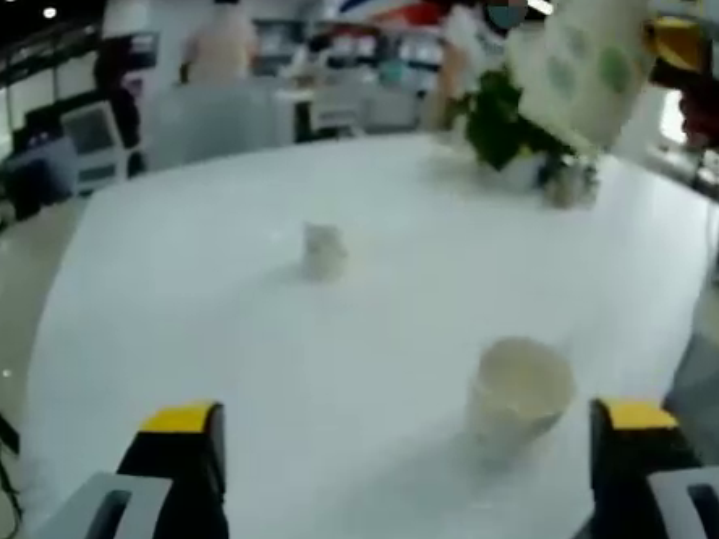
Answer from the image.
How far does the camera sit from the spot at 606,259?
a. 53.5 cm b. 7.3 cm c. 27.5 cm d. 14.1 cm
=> a
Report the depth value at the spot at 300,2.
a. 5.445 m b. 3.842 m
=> b
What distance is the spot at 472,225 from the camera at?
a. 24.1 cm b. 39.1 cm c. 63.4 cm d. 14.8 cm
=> c
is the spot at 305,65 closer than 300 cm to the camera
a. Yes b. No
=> b
